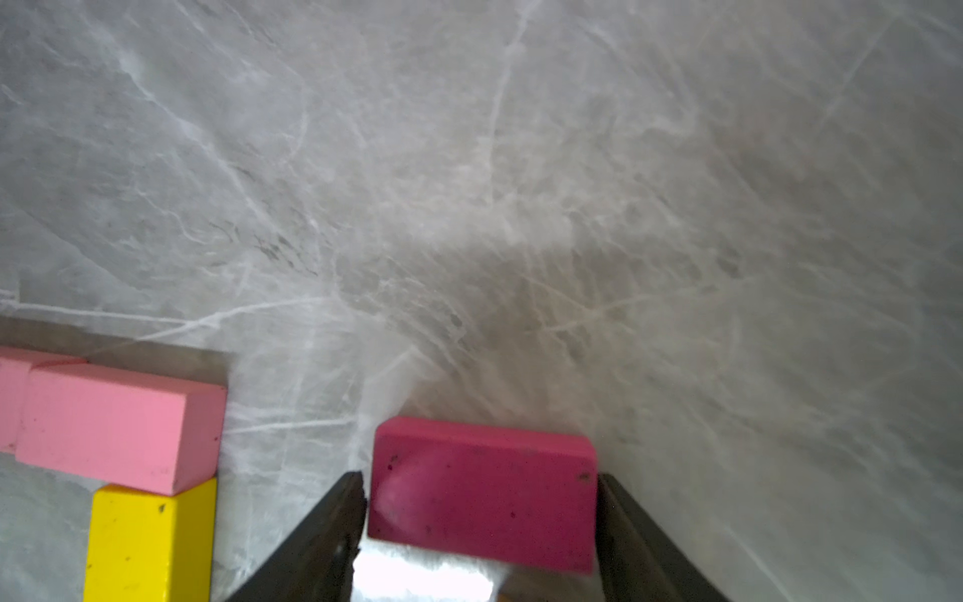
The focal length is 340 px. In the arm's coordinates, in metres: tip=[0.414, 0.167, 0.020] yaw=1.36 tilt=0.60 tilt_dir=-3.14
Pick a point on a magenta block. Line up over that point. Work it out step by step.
Magenta block: pixel (486, 492)
Spot straight below the gripper: (480, 493)
Offset right in the image ≈ 0.003 m
Offset up in the image ≈ 0.003 m
Image right, in the arm's axes = (cos(yaw), sin(yaw)) = (cos(1.36), sin(1.36)) = (0.209, 0.978)
Image up, in the arm's axes = (-sin(yaw), cos(yaw)) = (-0.978, 0.209)
Move = offset right × image right + offset up × image up = 0.003 × (0.209, 0.978) + 0.003 × (-0.978, 0.209) = (-0.002, 0.004) m
Goal = tip + move = (0.414, 0.167) + (-0.002, 0.004) = (0.412, 0.171) m
Distance to move = √((-0.002)² + 0.004²) = 0.004 m
Lined up already (within 0.02 m)? 0.004 < 0.02, so yes
